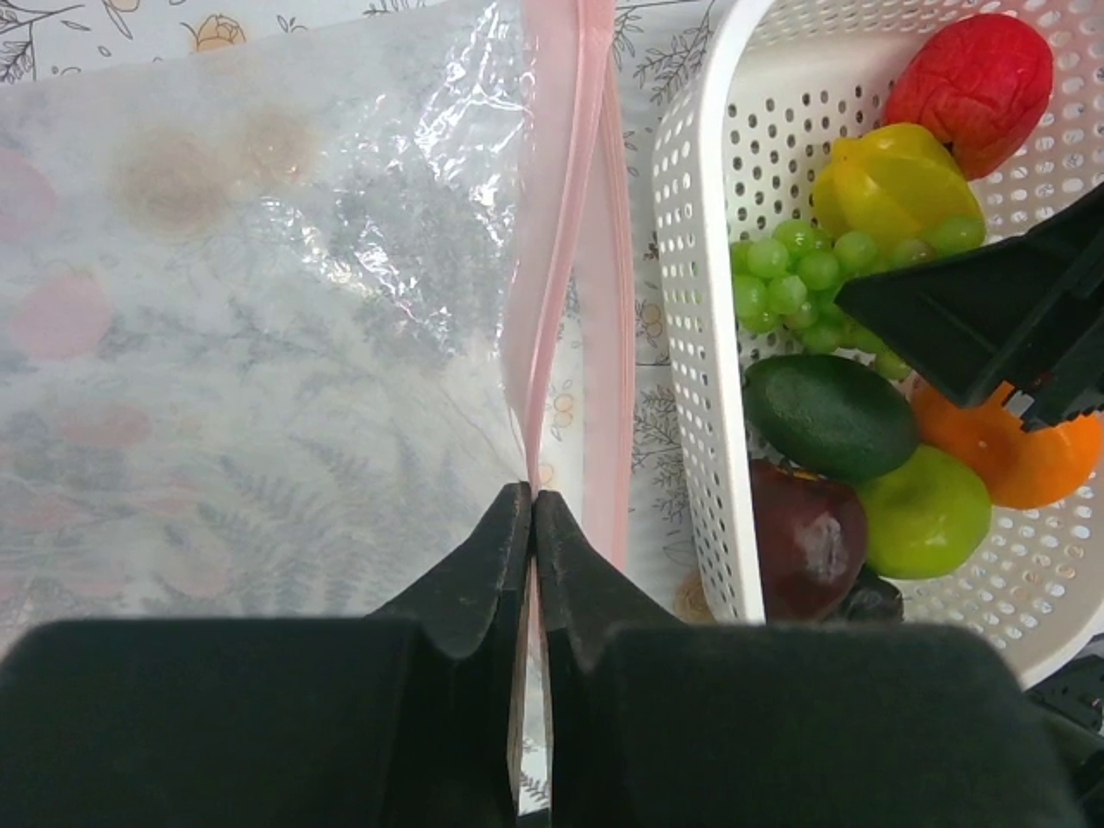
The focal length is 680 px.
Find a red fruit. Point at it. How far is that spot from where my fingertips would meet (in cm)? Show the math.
Where the fingertips would meet: pixel (532, 502), depth ≈ 14.9 cm
Red fruit: pixel (975, 87), depth ≈ 28.9 cm
Forward = object depth − fingertip depth = 28.9 − 14.9 = 14.0 cm
Right of the fingertips ≈ 19.0 cm
Down from the fingertips ≈ -16.2 cm
Straight-line distance = √(forward² + right² + down²) = √(14.0² + 19.0² + (-16.2)²) = 28.6 cm
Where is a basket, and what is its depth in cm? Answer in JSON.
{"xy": [799, 73], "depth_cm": 32.2}
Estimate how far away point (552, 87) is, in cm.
29.1
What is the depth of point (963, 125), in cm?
29.6
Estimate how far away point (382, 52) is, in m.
0.269
